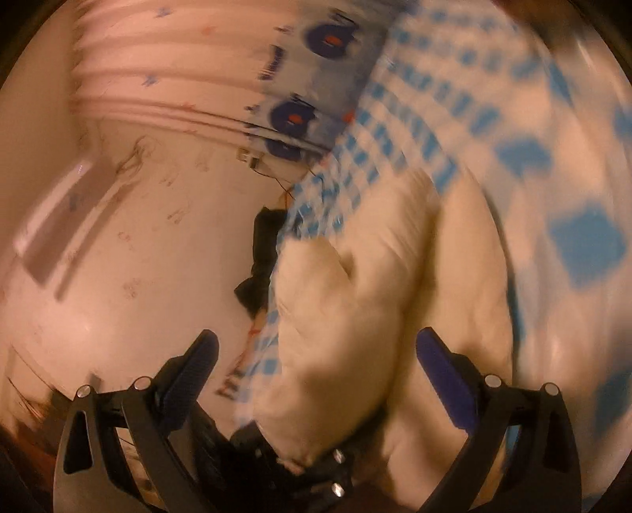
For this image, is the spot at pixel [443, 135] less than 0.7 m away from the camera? Yes
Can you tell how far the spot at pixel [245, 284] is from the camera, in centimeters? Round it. 108 cm
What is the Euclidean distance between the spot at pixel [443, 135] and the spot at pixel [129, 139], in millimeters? 1869 mm
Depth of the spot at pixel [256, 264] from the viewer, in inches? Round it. 43 in
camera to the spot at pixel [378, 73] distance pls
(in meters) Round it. 0.60 m
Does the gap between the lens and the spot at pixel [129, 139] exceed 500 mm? Yes
